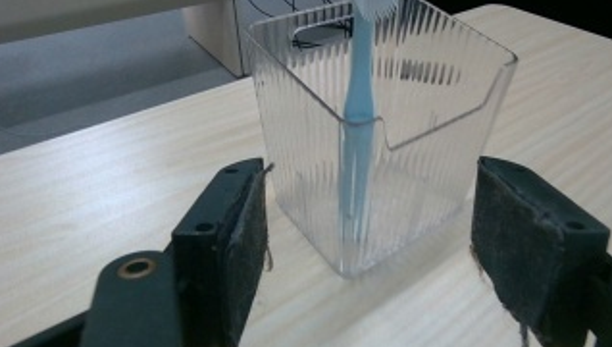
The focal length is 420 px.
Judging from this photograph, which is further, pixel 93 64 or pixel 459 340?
pixel 93 64

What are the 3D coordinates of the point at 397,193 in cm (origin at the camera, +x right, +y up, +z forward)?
(4.4, -1.0, 19.6)

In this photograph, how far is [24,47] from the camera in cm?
180.1

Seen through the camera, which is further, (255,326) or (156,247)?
(156,247)

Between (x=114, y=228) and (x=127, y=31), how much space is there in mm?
1919

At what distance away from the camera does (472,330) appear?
19.9 centimetres

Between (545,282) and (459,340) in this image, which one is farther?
(459,340)

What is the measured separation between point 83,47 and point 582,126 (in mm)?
1939

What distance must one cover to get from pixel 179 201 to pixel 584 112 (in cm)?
33.8

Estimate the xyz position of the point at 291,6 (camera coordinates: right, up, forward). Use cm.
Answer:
(-6.2, 73.7, 182.2)

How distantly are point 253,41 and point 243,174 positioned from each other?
0.392ft

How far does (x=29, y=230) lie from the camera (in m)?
0.254

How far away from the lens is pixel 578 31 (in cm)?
47.1

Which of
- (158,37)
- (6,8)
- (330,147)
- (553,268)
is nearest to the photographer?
(553,268)

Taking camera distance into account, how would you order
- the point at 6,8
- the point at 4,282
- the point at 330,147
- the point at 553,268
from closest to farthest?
the point at 553,268 → the point at 330,147 → the point at 4,282 → the point at 6,8

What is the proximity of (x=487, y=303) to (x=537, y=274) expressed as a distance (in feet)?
0.506

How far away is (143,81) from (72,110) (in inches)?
10.22

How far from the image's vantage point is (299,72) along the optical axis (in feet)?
0.764

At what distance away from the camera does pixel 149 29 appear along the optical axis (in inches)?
75.81

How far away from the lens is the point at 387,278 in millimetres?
223

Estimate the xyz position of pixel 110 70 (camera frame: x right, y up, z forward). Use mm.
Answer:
(-748, 398, 1640)

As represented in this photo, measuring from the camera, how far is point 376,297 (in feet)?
0.703

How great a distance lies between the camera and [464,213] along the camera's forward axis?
0.848 ft
